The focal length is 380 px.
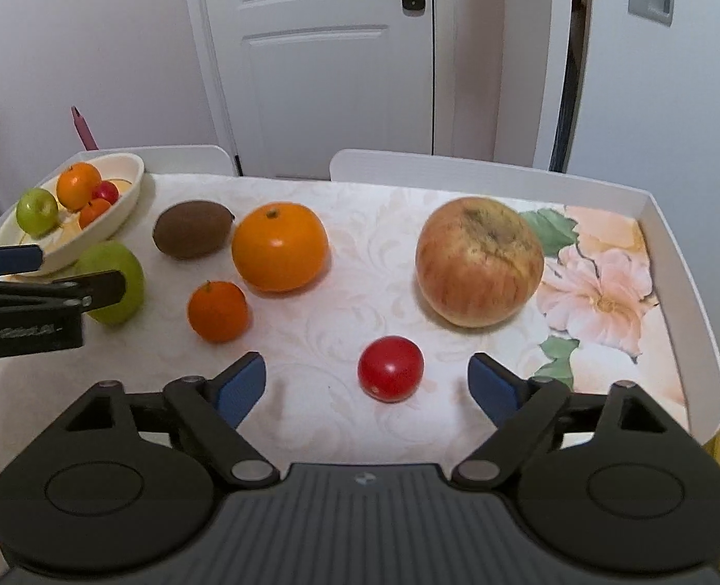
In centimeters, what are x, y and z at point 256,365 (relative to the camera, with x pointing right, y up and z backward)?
(-3.5, -2.5, -12.7)

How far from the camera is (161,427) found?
0.083 metres

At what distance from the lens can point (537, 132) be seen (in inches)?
12.44

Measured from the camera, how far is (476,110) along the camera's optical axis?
1.035m

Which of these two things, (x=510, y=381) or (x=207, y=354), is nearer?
(x=510, y=381)

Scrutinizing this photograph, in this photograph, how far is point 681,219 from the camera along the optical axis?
0.314 meters

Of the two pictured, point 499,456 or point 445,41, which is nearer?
point 499,456

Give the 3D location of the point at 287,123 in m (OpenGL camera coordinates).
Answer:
(-0.258, 0.592, -1.257)

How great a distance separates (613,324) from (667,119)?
227 mm

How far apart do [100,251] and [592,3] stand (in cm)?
42.3

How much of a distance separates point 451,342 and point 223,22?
132.9 cm

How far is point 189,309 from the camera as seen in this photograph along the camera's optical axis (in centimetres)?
21.3

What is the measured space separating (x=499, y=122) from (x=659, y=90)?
2.633 feet

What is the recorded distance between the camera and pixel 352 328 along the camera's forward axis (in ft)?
0.738

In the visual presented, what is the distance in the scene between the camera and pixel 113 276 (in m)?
0.175

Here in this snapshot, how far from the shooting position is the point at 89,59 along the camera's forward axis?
0.704m

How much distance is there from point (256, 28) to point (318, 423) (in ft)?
4.188

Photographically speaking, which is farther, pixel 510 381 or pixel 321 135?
pixel 321 135

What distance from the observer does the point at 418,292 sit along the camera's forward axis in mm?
242

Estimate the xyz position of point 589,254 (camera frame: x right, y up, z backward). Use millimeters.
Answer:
(171, 26, -251)

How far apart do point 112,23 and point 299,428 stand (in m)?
1.189

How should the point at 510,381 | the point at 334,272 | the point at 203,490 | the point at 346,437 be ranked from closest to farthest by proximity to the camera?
the point at 203,490 → the point at 510,381 → the point at 346,437 → the point at 334,272

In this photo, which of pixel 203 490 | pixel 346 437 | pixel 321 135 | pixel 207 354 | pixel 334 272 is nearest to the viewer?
pixel 203 490
